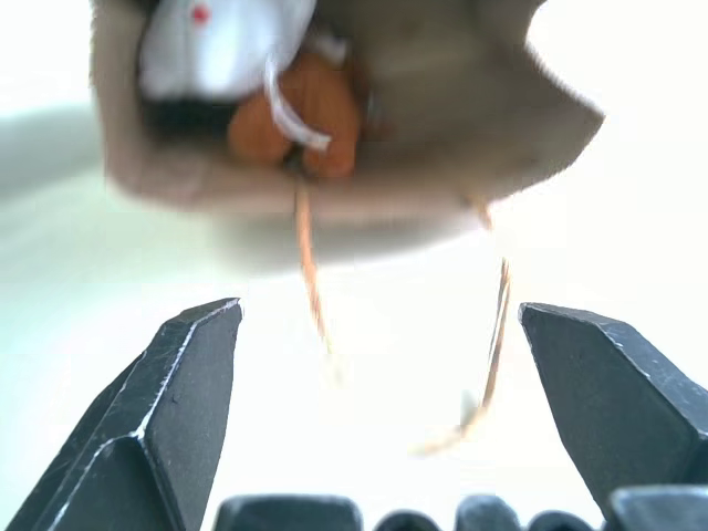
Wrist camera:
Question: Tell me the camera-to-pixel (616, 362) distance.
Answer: Approximately 7.0 centimetres.

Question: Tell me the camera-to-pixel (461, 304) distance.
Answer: Approximately 17.8 centimetres.

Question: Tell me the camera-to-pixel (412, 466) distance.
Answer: Approximately 14.5 centimetres.

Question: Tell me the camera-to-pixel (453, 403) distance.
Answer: Approximately 15.5 centimetres.

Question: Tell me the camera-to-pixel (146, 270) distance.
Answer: Approximately 19.9 centimetres.

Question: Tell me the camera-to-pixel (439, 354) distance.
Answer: Approximately 16.7 centimetres.

